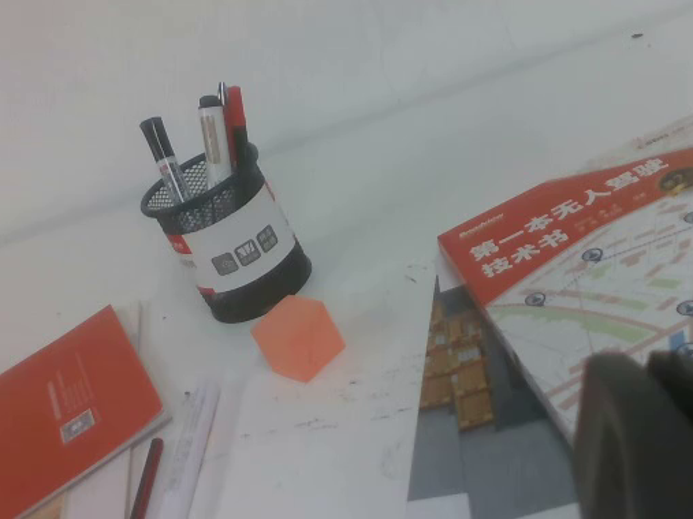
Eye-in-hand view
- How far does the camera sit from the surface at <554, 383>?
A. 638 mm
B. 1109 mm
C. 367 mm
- C.
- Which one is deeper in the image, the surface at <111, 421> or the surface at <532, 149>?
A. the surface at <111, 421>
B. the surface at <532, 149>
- B.
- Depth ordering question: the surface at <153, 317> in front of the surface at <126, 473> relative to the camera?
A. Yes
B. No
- B.
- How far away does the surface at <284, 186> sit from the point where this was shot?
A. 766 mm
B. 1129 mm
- A.
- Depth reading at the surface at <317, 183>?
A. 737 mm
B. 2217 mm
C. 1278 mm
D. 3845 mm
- A.
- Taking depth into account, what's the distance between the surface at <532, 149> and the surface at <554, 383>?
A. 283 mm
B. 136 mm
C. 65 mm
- A.
